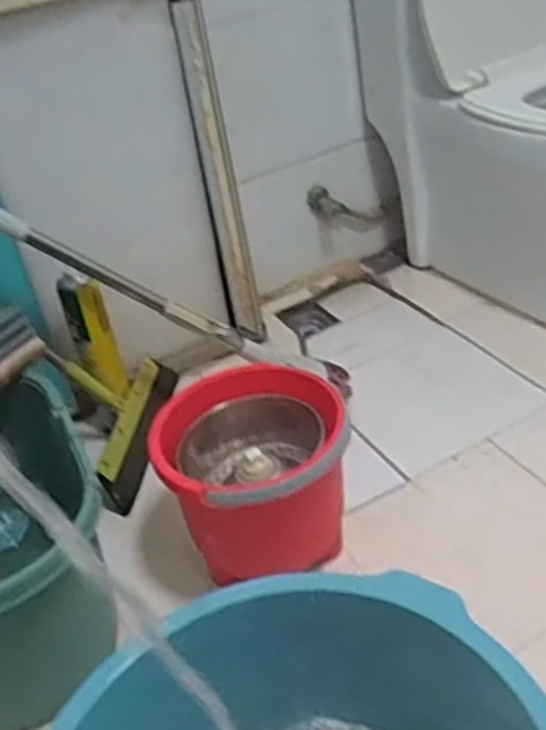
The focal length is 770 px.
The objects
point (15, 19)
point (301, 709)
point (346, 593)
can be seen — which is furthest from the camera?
point (15, 19)

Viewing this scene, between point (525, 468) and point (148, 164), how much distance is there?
0.73 m

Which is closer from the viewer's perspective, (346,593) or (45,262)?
(346,593)

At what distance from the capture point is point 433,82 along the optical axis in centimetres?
122.0

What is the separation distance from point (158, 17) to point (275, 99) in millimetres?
519

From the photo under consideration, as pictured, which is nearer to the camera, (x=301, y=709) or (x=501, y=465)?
(x=301, y=709)

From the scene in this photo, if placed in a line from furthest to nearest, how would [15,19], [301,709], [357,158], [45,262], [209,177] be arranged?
1. [357,158]
2. [209,177]
3. [45,262]
4. [15,19]
5. [301,709]

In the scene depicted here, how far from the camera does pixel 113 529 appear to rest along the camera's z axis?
3.777 ft

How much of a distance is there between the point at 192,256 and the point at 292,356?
0.25m

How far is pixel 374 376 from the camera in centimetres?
132.5

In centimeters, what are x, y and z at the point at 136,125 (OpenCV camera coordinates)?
(-20.6, -36.2, 114.3)

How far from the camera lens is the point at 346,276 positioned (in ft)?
5.16

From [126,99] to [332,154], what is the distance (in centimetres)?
47.2

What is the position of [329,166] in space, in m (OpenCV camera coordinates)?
(0.109, -0.383, 1.453)

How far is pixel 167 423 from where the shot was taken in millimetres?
964

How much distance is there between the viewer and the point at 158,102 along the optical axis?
1130mm

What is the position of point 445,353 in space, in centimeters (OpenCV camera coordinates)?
(30.2, -2.2, 134.0)

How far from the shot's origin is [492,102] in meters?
1.23

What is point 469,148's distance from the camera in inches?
47.79

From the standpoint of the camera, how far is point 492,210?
1251 millimetres

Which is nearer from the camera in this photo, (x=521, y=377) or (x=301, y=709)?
(x=301, y=709)

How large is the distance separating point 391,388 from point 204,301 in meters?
0.35

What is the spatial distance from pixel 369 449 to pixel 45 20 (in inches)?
30.07
